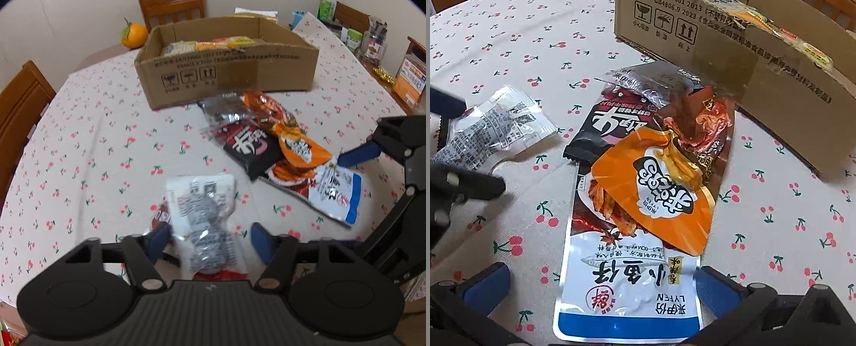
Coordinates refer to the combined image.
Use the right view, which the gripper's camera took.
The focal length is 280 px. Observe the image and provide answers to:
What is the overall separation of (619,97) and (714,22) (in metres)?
0.098

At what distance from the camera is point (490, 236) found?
0.486 feet

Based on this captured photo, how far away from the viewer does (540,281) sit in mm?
138

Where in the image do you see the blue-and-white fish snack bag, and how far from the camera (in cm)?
[629,295], 13.3 cm

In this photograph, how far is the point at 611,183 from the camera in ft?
0.495

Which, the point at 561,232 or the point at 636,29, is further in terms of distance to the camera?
the point at 636,29

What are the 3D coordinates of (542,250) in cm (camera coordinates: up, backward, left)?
(-4.3, -14.8, 5.5)

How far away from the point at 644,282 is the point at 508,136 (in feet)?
0.412

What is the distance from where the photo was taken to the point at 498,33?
283mm

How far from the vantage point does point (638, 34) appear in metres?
0.262

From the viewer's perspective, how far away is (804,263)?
16.6cm

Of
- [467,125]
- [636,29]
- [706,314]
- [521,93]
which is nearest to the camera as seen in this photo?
[706,314]

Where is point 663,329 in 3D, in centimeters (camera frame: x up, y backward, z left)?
(-7.3, -12.2, -1.1)

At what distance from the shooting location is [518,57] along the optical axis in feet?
0.832

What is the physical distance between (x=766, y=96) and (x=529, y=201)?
18.9cm

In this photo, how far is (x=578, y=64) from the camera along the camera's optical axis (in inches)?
9.92

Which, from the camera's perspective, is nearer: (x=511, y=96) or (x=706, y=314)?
(x=706, y=314)

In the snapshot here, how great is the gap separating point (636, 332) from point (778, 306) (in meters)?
0.068
